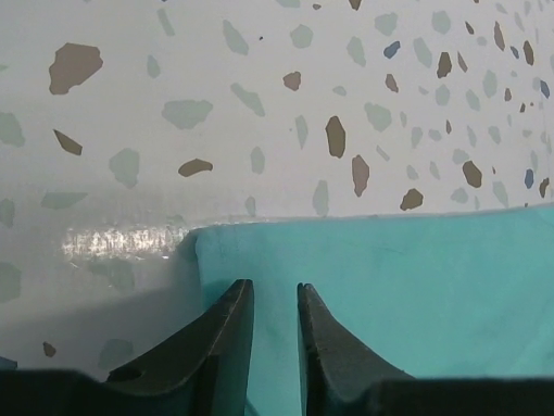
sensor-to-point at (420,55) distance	0.249 meters
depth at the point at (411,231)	0.229 meters
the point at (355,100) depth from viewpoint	0.218 meters
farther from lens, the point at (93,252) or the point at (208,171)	The point at (208,171)
